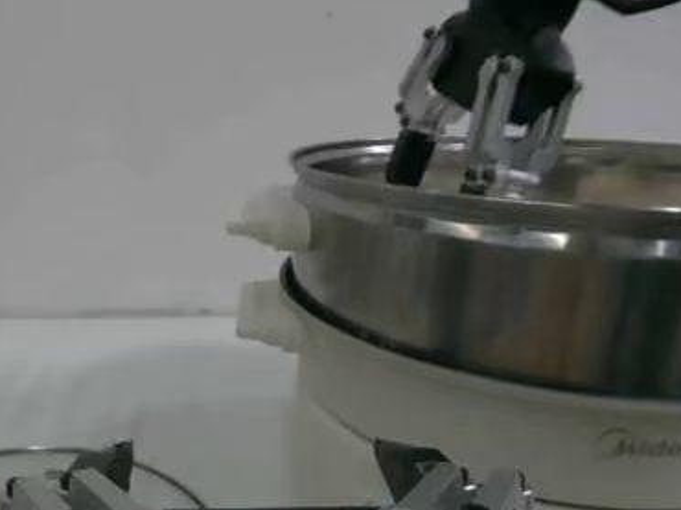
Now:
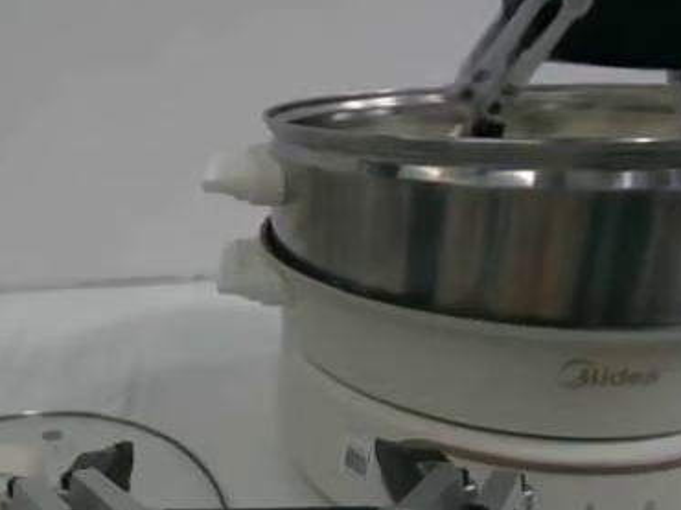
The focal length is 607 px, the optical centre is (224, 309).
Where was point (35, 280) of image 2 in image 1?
[38, 307]
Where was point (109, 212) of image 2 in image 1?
[117, 243]
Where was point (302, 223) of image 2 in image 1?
[327, 271]
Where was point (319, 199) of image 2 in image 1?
[345, 248]
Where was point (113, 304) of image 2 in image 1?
[116, 336]
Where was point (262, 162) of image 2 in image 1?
[288, 207]
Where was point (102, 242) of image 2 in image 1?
[108, 272]
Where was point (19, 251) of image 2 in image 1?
[23, 277]
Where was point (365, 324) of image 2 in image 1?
[392, 380]
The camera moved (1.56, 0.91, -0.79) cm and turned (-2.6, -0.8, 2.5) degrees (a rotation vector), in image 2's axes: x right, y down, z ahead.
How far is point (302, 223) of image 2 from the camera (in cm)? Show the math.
In image 1: (327, 271)
Lens distortion: small
Corrected for the turn = (327, 271) rotated by (2.6, 0.8, -2.5) degrees = (334, 238)
Parallax in x = 334 - 302 = 32 px
Pixels from centre = 334 - 224 = 110 px
Depth = (focal length · move right - pixels from centre · move ahead) / parallax = (607 · 1.56 - 110 · (-0.79)) / 32 = (946.92 - (-86.9)) / 32 = 1033.82 / 32 = 32.3 cm
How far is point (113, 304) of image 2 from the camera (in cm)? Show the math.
In image 1: (116, 336)
Lens distortion: small
Corrected for the turn = (116, 336) rotated by (2.6, 0.8, -2.5) degrees = (126, 313)
Parallax in x = 126 - 113 = 13 px
Pixels from centre = 126 - 224 = -98 px
Depth = (focal length · move right - pixels from centre · move ahead) / parallax = (607 · 1.56 - (-98) · (-0.79)) / 13 = (946.92 - 77.42) / 13 = 869.5 / 13 = 66.9 cm
